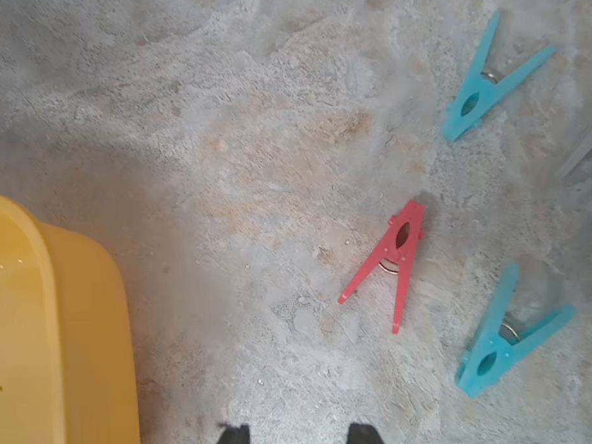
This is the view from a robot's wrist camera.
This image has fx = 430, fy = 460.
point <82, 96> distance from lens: 261 mm
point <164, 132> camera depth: 245 mm
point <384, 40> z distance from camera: 213 mm
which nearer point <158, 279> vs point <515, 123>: point <515, 123>
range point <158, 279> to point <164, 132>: 77 mm
